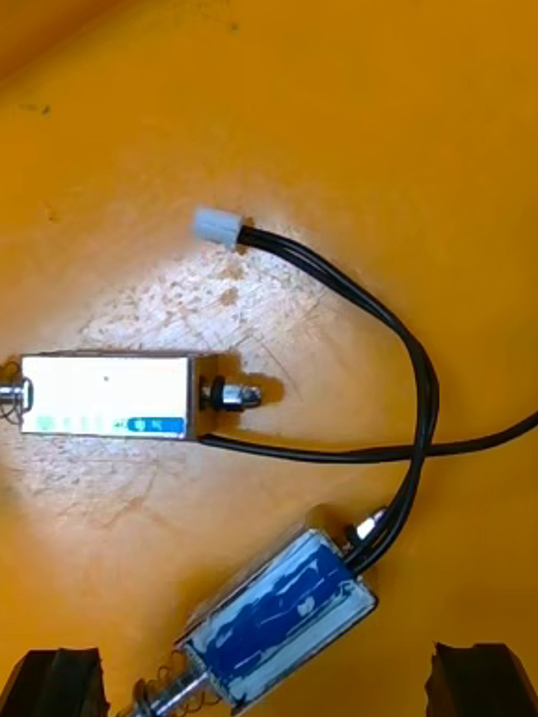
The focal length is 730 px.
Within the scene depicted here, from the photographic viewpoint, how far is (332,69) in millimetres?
124

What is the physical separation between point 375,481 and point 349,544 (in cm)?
1.1

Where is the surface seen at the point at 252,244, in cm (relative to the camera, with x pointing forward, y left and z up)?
(12.7, 0.3, 2.0)

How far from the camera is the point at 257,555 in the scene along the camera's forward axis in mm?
128

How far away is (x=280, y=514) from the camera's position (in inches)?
5.02

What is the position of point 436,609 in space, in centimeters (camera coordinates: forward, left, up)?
(12.3, -2.8, -4.2)

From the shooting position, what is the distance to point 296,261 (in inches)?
4.92

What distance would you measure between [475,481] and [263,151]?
6.7cm

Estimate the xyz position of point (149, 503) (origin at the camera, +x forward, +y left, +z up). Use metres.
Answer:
(0.132, 0.021, -0.026)

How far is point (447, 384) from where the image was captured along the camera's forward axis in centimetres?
12.2

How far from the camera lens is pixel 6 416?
136 millimetres

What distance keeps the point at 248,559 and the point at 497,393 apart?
51mm

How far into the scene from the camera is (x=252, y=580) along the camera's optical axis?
0.11 metres

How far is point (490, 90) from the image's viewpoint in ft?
0.39

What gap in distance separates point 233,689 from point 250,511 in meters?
0.03

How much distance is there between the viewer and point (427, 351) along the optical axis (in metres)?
0.12
